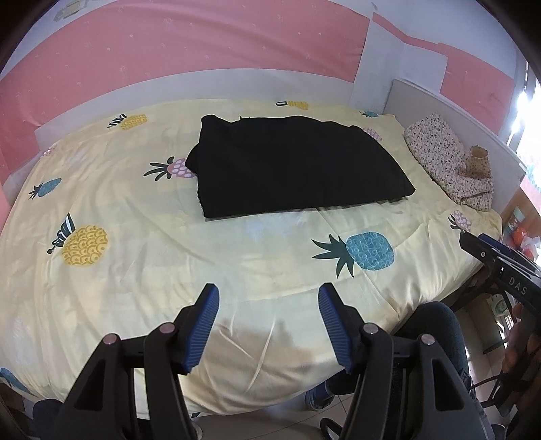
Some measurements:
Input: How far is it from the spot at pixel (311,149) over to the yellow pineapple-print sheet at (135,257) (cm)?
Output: 40.1
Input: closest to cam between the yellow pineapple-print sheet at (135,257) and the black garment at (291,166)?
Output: yellow pineapple-print sheet
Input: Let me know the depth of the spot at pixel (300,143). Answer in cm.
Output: 42.6
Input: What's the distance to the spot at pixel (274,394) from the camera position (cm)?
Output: 19.1
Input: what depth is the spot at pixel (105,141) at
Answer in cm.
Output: 51.2
